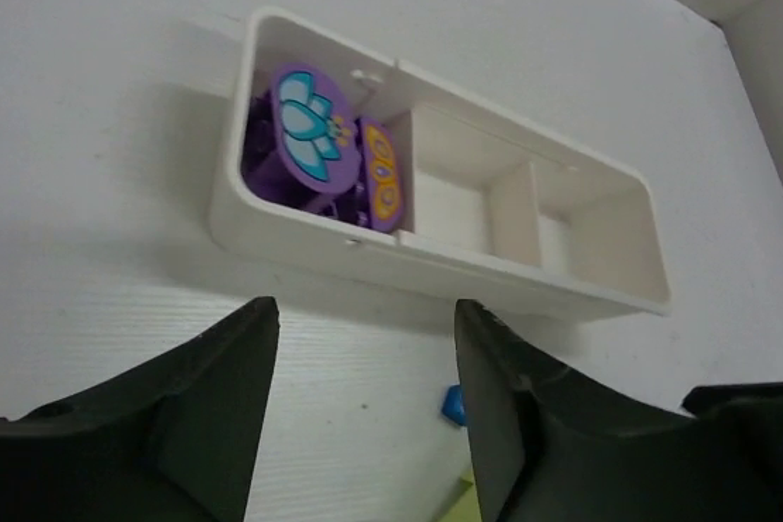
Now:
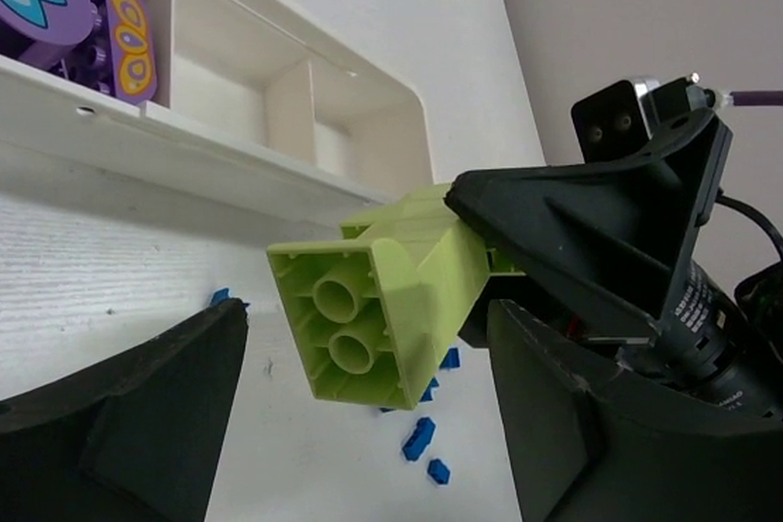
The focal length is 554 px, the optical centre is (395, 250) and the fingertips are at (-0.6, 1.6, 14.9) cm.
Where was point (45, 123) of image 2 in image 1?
[320, 251]
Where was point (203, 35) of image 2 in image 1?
[435, 151]
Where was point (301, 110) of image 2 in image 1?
[525, 212]
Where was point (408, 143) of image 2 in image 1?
[634, 231]
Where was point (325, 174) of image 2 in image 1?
[552, 276]
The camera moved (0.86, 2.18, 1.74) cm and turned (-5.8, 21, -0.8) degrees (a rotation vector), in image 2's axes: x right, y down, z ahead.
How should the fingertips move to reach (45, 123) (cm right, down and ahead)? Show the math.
In image 1: (320, 251)
Lens distortion: small
Without the rotation = (320, 251) rotated by (5.8, -21, 0.8) degrees = (91, 188)
Parallax in y = 188 − 123 = 65 px
Pixels from centre = 188 − 250 = -62 px
Depth = (focal length × move down − pixels from centre × move ahead) / parallax = (554 × 2.18 − (-62) × 1.74) / 65 = (1207.72 − (-107.88)) / 65 = 1315.6 / 65 = 20.2 cm
Right of the camera ≈ -12.9 cm
Down from the camera ≈ -4.7 cm
Offset = (right, down, depth) − fingertips = (-12.9, -4.7, 20.2) − (-0.6, 1.6, 14.9) = (-12.3, -6.3, 5.3) cm
If I closed now, would that point be between the fingertips? no
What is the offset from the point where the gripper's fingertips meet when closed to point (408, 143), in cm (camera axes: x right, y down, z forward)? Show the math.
In image 1: (634, 231)
Lens distortion: small
Without the rotation = (634, 231) rotated by (5.8, -21, 0.8) degrees = (419, 179)
Parallax in y = 179 − 143 = 36 px
Pixels from centre = 179 − 250 = -71 px
Depth = (focal length × move down − pixels from centre × move ahead) / parallax = (554 × 2.18 − (-71) × 1.74) / 36 = (1207.72 − (-123.54)) / 36 = 1331.26 / 36 = 37.0 cm
Right of the camera = (x − centre x) × depth / focal length = (408 − 395) × 37.0 / 554 = 0.9 cm
Down from the camera = (y − centre y) × depth / focal length = (143 − 250) × 37.0 / 554 = -7.1 cm
Offset = (right, down, depth) − fingertips = (0.9, -7.1, 37.0) − (-0.6, 1.6, 14.9) = (1.5, -8.7, 22.1) cm
If I closed now, would that point be between the fingertips? no
